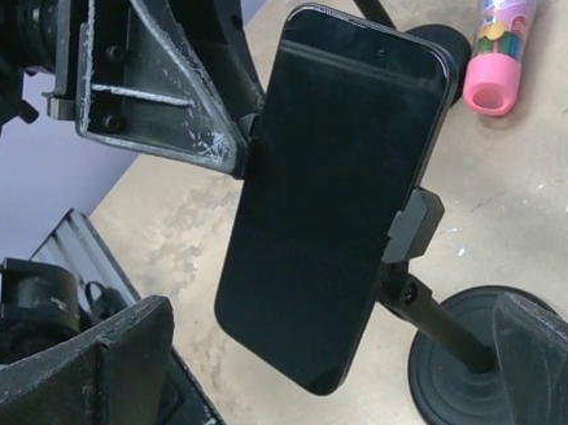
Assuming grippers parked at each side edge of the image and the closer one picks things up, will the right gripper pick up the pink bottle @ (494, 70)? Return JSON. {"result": "yes"}
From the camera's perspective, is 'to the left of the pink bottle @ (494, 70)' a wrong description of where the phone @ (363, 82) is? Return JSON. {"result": "no"}
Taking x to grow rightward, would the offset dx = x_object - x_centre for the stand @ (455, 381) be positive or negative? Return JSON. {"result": "positive"}
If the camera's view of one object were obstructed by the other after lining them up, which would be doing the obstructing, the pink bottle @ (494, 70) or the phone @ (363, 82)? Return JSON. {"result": "the phone"}
